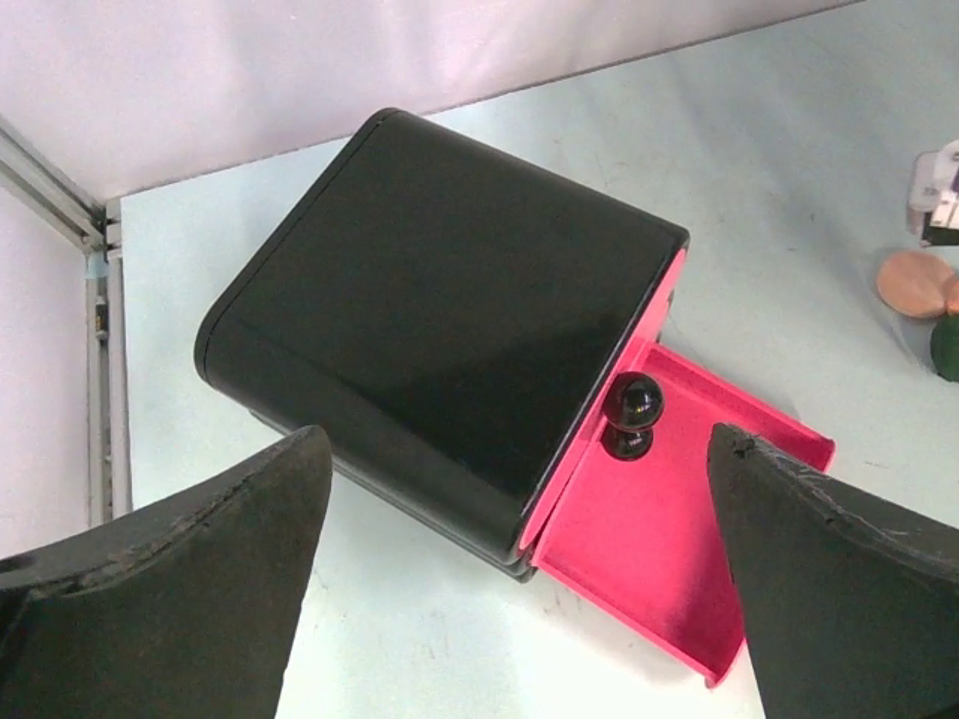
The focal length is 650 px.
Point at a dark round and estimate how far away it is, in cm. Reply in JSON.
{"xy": [634, 397], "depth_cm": 31.7}
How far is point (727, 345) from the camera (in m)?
0.499
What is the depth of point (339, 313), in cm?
32.3
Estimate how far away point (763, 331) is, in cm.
50.1
